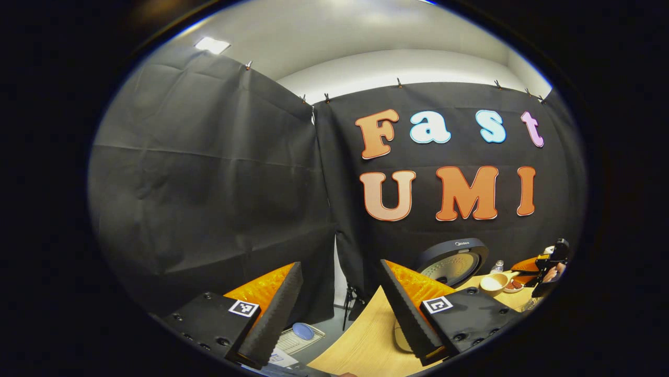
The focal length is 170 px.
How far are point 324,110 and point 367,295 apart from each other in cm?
178.2

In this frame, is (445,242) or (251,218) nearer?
(445,242)

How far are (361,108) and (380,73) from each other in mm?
442

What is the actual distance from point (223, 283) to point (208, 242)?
0.182m

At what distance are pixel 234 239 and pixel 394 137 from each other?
1023 mm

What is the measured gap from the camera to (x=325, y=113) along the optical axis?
47.16 inches

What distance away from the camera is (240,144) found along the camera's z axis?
1.894 feet

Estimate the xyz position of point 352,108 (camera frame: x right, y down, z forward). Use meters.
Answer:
(0.125, -0.677, 1.084)

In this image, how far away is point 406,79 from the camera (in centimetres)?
89.0

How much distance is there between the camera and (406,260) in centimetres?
91.8

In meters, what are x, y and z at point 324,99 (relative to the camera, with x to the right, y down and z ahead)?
(-0.089, -0.866, 1.217)

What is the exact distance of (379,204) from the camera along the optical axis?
1.013 metres

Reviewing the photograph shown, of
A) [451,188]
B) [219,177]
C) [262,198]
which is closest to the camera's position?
[219,177]

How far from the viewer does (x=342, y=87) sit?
115.7 cm

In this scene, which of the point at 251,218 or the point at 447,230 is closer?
the point at 251,218

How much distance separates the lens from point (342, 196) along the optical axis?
1.165 meters

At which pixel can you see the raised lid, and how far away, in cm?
[453, 259], 33.1 cm

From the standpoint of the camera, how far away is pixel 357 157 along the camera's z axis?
1.082 metres
